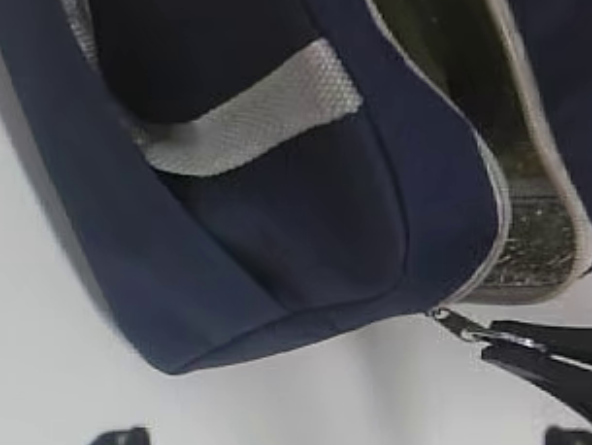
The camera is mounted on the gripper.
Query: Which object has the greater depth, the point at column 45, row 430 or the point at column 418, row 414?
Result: point at column 418, row 414
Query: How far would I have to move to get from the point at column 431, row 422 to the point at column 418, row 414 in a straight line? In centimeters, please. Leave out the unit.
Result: 0.9
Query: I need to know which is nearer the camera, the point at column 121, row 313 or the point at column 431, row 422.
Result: point at column 121, row 313
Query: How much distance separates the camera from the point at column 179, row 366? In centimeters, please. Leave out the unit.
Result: 39.0
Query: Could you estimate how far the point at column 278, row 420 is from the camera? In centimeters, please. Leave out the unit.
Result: 44.7
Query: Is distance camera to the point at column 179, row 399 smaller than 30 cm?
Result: Nope
